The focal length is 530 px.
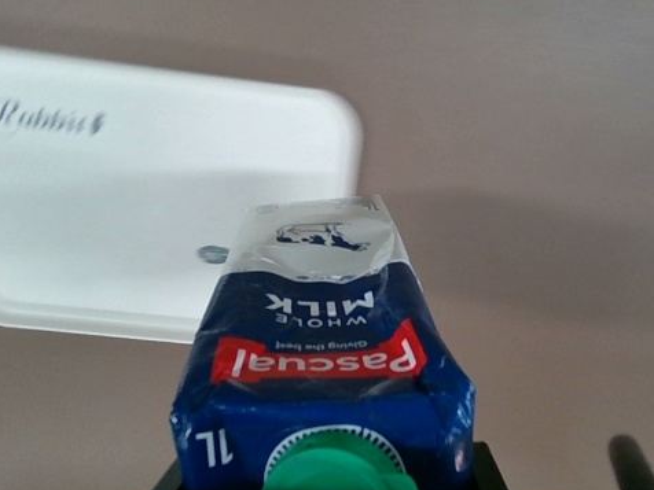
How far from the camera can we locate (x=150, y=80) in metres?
0.40

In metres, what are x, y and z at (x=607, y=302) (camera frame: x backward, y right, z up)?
(-0.448, 0.248, -0.051)

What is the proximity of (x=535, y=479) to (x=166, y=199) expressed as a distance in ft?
1.46

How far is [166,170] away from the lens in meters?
0.42

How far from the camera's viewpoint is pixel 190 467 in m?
0.12

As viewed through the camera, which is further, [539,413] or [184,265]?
[539,413]

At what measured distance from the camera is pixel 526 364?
18.60 inches

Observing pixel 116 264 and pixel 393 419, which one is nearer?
pixel 393 419

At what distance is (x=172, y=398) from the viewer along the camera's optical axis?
50.0 centimetres

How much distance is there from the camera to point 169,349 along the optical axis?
482mm

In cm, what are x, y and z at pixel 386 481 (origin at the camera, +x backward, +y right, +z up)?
(-11.0, 1.3, -5.0)

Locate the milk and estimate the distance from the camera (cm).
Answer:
[320,401], 11.3 cm

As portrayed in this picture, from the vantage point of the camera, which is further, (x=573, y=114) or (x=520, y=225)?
(x=520, y=225)

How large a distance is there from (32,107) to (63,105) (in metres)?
0.02

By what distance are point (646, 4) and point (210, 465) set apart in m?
0.42

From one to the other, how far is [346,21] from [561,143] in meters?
0.19

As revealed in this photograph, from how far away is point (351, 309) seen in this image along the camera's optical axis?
153 millimetres

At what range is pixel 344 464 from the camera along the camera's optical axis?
0.11 metres
